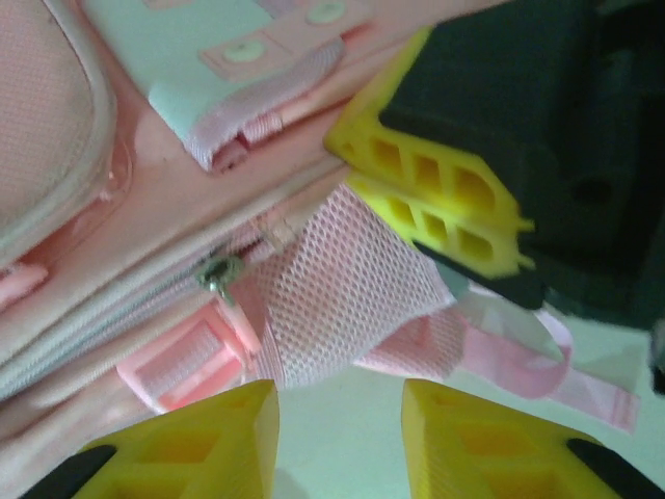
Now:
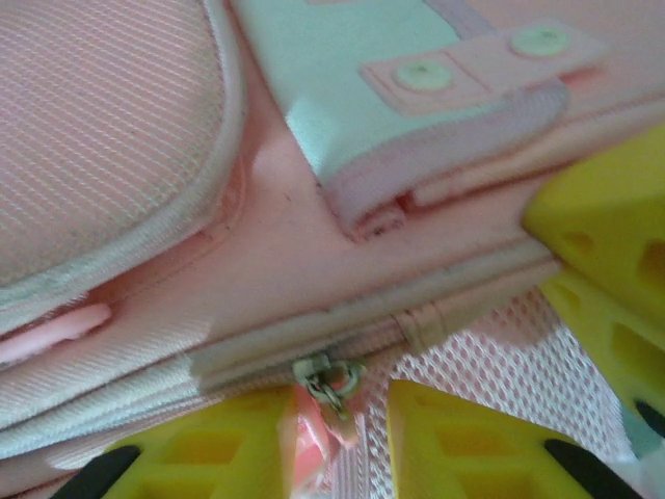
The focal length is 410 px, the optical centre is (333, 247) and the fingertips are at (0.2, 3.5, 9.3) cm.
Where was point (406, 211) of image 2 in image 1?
[248, 148]
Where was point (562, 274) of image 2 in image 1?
[352, 173]
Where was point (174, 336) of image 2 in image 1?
[103, 270]
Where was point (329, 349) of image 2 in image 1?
[212, 254]
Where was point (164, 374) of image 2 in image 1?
[104, 297]
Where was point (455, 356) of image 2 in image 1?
[320, 257]
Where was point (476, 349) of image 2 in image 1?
[333, 250]
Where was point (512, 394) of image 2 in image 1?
[362, 273]
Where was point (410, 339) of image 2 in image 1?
[265, 235]
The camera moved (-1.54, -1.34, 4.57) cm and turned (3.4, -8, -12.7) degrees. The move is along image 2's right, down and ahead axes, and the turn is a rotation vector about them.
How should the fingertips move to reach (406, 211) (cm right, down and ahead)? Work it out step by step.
In image 1: (248, 148)
Lens distortion: small
Corrected for the turn = (248, 148) rotated by (-3.4, 8, 12.7) degrees = (327, 165)
Parallax in x = 327 − 406 = -79 px
Pixels from centre = 327 − 333 = -6 px
Depth = (focal length × move right − pixels from centre × move ahead) ÷ parallax = (410 × (-1.54) − (-6) × 4.57) ÷ (-79) = (-631.4 − (-27.42)) ÷ (-79) = -603.98 ÷ (-79) = 7.6 cm
Right of the camera = (x − centre x) × depth ÷ focal length = (406 − 333) × 7.6 ÷ 410 = 1.4 cm
Down from the camera = (y − centre y) × depth ÷ focal length = (211 − 247) × 7.6 ÷ 410 = -0.7 cm
From the fingertips = (right, down, depth) − fingertips = (1.4, -0.7, 7.6) − (0.2, 3.5, 9.3) = (1.2, -4.2, -1.7) cm
Is that point where the fingertips would close? no
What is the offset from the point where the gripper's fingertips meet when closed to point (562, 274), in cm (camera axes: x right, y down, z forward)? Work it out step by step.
In image 1: (352, 173)
Lens distortion: small
Corrected for the turn = (352, 173) rotated by (-3.4, 8, 12.7) degrees = (423, 209)
Parallax in x = 423 − 562 = -139 px
Pixels from centre = 423 − 333 = 90 px
Depth = (focal length × move right − pixels from centre × move ahead) ÷ parallax = (410 × (-1.54) − 90 × 4.57) ÷ (-139) = (-631.4 − 411.3) ÷ (-139) = -1042.7 ÷ (-139) = 7.5 cm
Right of the camera = (x − centre x) × depth ÷ focal length = (562 − 333) × 7.5 ÷ 410 = 4.2 cm
Down from the camera = (y − centre y) × depth ÷ focal length = (274 − 247) × 7.5 ÷ 410 = 0.5 cm
From the fingertips = (right, down, depth) − fingertips = (4.2, 0.5, 7.5) − (0.2, 3.5, 9.3) = (4.0, -3.0, -1.8) cm
Is that point where the fingertips would close? no
